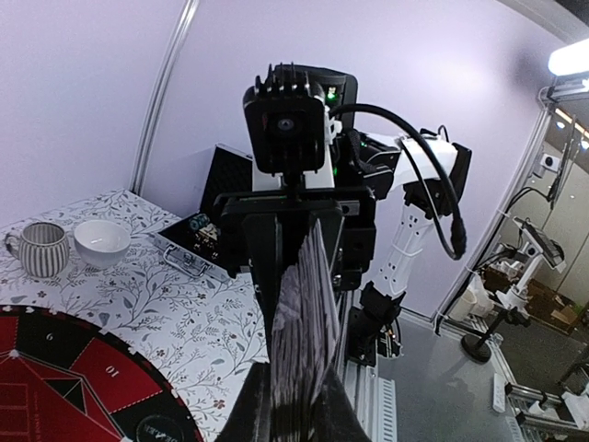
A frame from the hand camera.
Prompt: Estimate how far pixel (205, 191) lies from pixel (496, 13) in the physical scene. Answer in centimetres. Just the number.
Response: 94.1

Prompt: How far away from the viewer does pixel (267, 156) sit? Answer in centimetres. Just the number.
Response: 15.0

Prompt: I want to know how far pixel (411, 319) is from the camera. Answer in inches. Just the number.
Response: 32.1

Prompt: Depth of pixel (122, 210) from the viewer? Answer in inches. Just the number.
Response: 30.4

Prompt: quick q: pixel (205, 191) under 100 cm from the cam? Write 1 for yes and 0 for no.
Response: 1

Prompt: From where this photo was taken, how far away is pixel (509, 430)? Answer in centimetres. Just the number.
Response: 47.3

